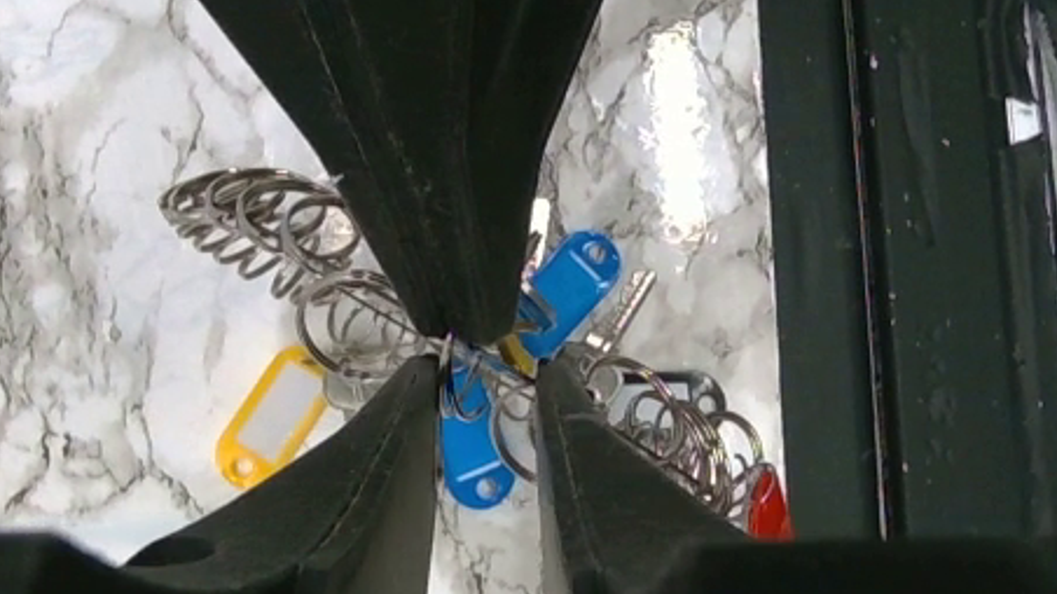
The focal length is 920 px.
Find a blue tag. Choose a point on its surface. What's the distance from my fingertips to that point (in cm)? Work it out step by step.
Where the fingertips would meet: pixel (486, 379), depth ~ 14.9 cm
Blue tag: pixel (578, 274), depth ~ 29.6 cm
Forward = object depth - fingertip depth = 29.6 - 14.9 = 14.7 cm
Right of the fingertips ~ 2.4 cm
Down from the fingertips ~ -1.5 cm
Straight-line distance = sqrt(forward**2 + right**2 + down**2) = sqrt(14.7**2 + 2.4**2 + (-1.5)**2) = 15.0 cm
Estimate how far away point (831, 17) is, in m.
0.332
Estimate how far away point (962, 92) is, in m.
0.316
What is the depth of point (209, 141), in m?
0.298
